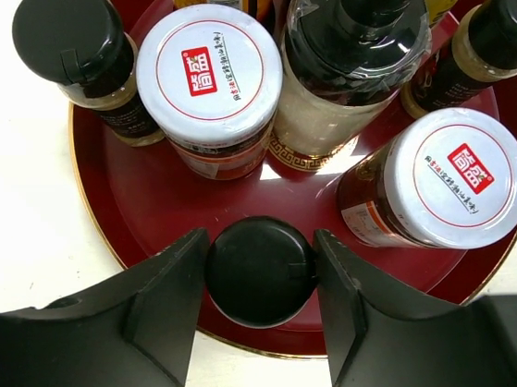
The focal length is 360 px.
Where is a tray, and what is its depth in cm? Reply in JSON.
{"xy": [144, 199], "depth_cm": 23.4}
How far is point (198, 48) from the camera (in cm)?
15.0
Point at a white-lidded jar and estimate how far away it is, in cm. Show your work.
Position in the image: (210, 63)
Edge pixels: (137, 73), (275, 106)
Apparent size = √((275 − 137)² + (106 − 73)²) = 142 px
Actual size ≈ 5.8 cm
Depth = focal length × actual size / apparent size = 360 × 5.8 / 142 = 14.7 cm
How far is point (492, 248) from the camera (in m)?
0.231
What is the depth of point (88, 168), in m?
0.218
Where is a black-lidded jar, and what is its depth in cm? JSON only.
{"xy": [70, 39], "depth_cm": 13.6}
